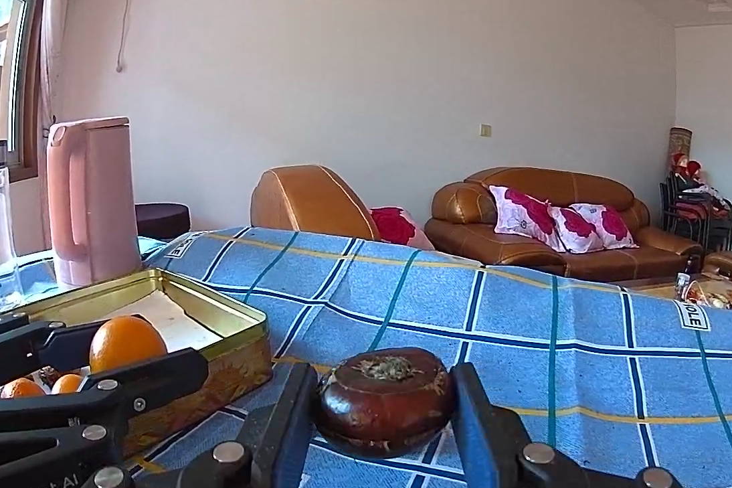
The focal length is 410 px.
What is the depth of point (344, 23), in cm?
229.9
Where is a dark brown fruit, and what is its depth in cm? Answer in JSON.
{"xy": [385, 410], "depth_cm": 9.7}
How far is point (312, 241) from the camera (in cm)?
48.8
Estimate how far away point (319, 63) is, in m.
2.343
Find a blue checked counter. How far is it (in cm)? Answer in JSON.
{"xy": [643, 343], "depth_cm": 31.4}
